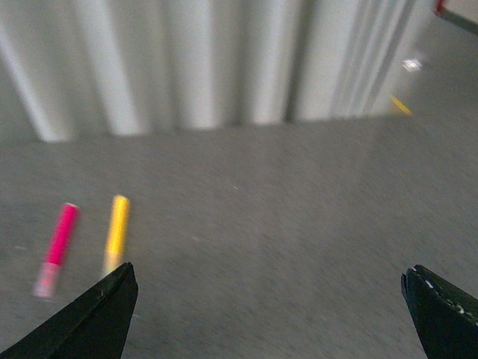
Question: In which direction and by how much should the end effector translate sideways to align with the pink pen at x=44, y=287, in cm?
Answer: left by 23.1 cm

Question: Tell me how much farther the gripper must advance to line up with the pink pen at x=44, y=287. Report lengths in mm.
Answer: 194 mm

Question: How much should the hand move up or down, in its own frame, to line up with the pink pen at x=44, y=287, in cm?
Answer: down by 20.2 cm

